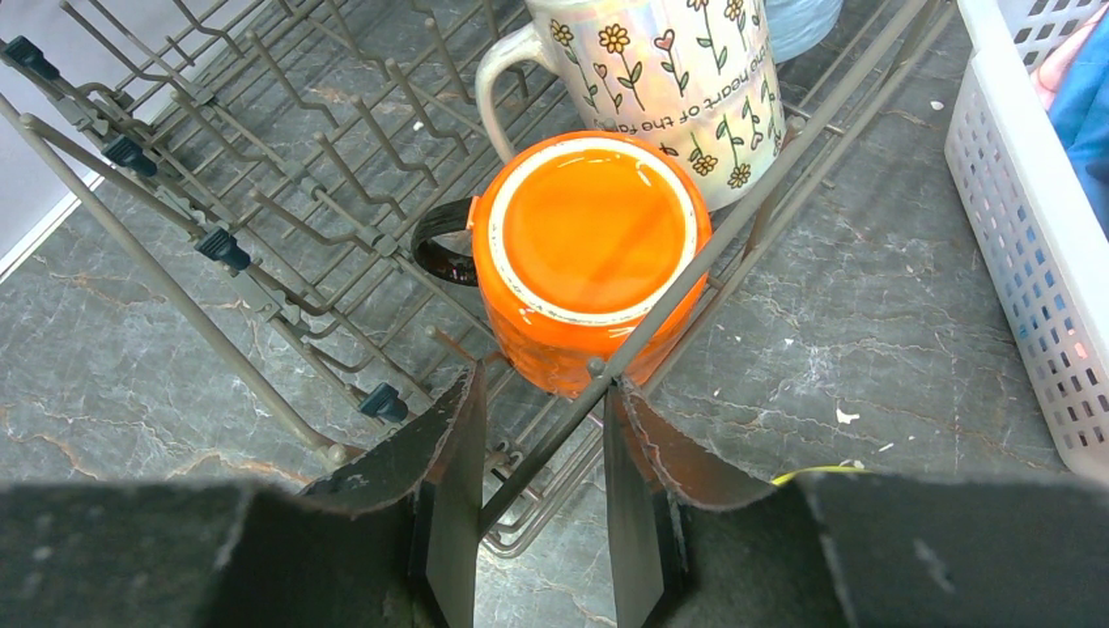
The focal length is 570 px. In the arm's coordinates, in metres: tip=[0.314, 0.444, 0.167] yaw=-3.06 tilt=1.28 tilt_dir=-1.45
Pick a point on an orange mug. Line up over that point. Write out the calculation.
Orange mug: pixel (587, 221)
Spot straight below the gripper: (586, 461)
Error right in the image ≈ 0.011 m
Error up in the image ≈ 0.064 m
Image right, in the arm's axes = (cos(yaw), sin(yaw)) = (cos(-3.06), sin(-3.06)) = (-0.997, -0.082)
Image up, in the arm's axes = (-sin(yaw), cos(yaw)) = (0.082, -0.997)
Move = error right × image right + error up × image up = 0.011 × (-0.997, -0.082) + 0.064 × (0.082, -0.997) = (-0.006, -0.065) m
Target = tip + move = (0.314, 0.444) + (-0.006, -0.065) = (0.308, 0.379) m
Length of the move = √((-0.006)² + (-0.065)²) = 0.065 m
Lined up to begin with (within 0.02 m)? 0.065 ≥ 0.02, so no
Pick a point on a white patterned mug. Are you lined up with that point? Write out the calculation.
White patterned mug: pixel (659, 62)
Spot straight below the gripper: (586, 461)
Error right in the image ≈ 0.040 m
Error up in the image ≈ 0.128 m
Image right, in the arm's axes = (cos(yaw), sin(yaw)) = (cos(-3.06), sin(-3.06)) = (-0.997, -0.082)
Image up, in the arm's axes = (-sin(yaw), cos(yaw)) = (0.082, -0.997)
Move = error right × image right + error up × image up = 0.040 × (-0.997, -0.082) + 0.128 × (0.082, -0.997) = (-0.029, -0.131) m
Target = tip + move = (0.314, 0.444) + (-0.029, -0.131) = (0.285, 0.313) m
Length of the move = √((-0.029)² + (-0.131)²) = 0.134 m
Lined up (within 0.02 m)? 0.134 ≥ 0.02, so no
